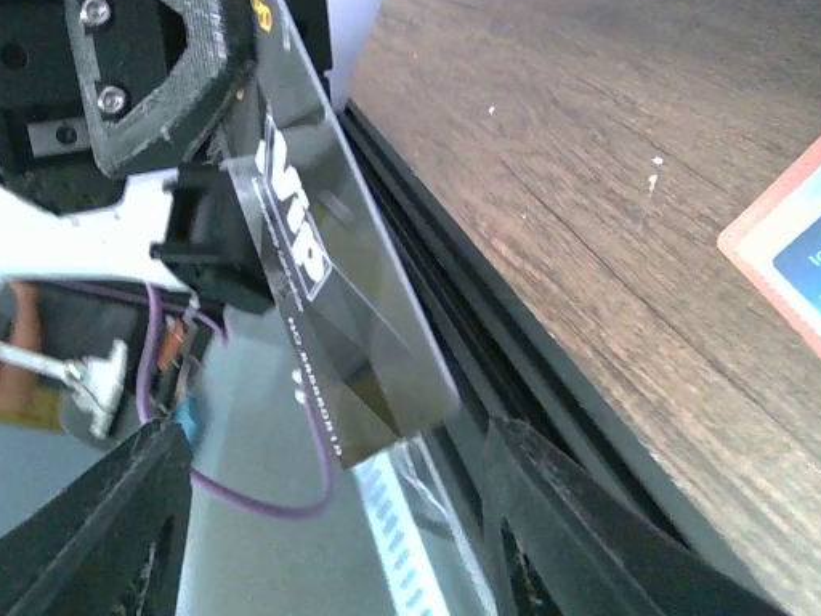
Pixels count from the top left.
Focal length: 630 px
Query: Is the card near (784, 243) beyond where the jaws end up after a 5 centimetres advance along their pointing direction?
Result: yes
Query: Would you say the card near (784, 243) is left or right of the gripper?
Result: For the card near (784, 243), it's right.
